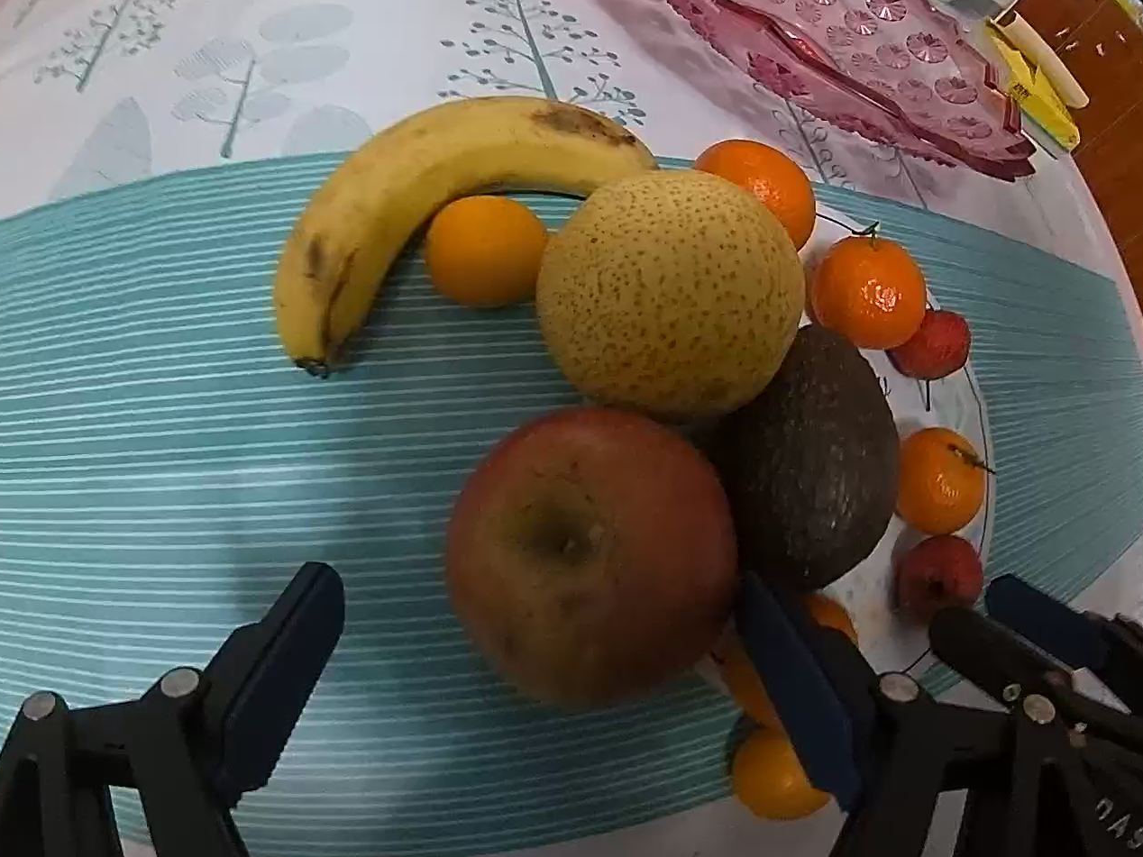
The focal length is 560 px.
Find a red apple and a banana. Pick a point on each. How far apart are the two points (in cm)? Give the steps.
Red apple: at (589, 537), depth ≈ 10.0 cm
Banana: at (448, 150), depth ≈ 14.6 cm
Difference across the image ≈ 10.5 cm
Depth difference = 14.6 - 10.0 = 4.6 cm
Straight-line distance = √(difference across the image² + depth difference²) = √(10.5² + 4.6²) = 11.5 cm
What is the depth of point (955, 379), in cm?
20.1
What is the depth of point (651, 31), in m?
0.22
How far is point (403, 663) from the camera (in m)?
0.14
